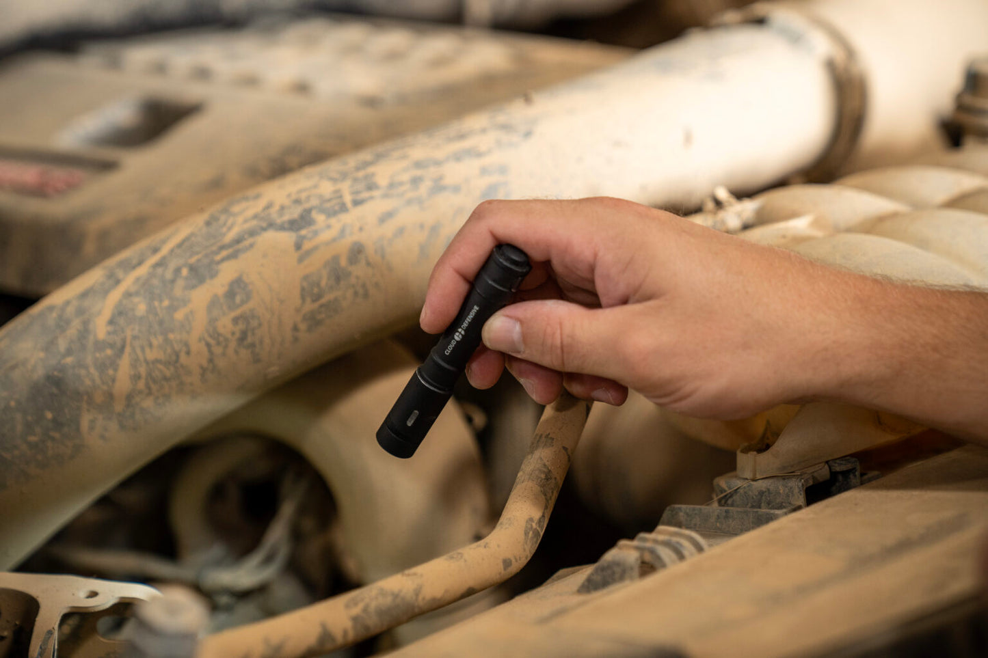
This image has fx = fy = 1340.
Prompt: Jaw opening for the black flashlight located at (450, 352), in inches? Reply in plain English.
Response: From the image, the width of the black flashlight located at (450, 352) is estimated at 0.6 in.

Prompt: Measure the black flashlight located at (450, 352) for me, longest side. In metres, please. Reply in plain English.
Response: The longest side of the black flashlight located at (450, 352) is approximately 0.101 m.

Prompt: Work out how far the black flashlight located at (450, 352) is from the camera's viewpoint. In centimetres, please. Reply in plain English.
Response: Along the camera's viewing axis, the black flashlight located at (450, 352) is 56.2 cm out.

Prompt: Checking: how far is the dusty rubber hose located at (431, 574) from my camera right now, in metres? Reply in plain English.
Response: The distance from the camera to the dusty rubber hose located at (431, 574) is 0.526 m.

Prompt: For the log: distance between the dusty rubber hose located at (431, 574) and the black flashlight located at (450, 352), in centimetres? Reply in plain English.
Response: From the dusty rubber hose located at (431, 574) to the black flashlight located at (450, 352) it is 9.4 cm.

